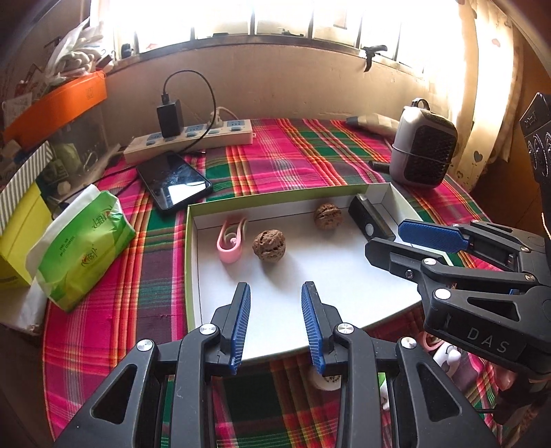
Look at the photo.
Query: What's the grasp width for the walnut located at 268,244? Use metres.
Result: Just about 0.029 metres.
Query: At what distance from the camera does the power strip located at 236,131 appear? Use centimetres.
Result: Depth: 34.1 centimetres.
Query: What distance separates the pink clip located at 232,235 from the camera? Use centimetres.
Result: About 19.8 centimetres.
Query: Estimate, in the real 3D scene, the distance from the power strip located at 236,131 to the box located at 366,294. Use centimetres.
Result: It's about 32.7 centimetres.
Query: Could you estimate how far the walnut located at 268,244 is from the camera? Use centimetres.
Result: Estimated at 17.8 centimetres.
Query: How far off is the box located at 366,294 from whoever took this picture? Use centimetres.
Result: That's 17.7 centimetres.
